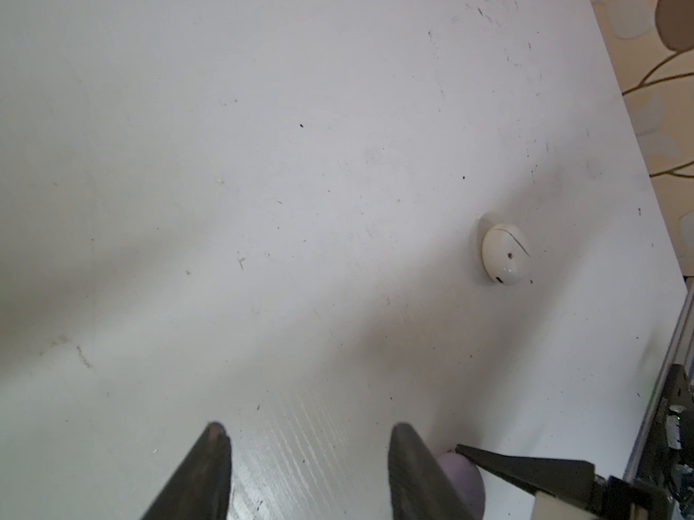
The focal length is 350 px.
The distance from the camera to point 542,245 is 380 millimetres.
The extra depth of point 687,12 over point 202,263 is 375 millimetres.
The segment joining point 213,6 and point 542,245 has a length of 356 millimetres.
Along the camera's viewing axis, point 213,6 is 191 millimetres out.
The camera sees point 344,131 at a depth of 241 millimetres.
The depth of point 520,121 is 386 millimetres.
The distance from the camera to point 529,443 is 328 millimetres.
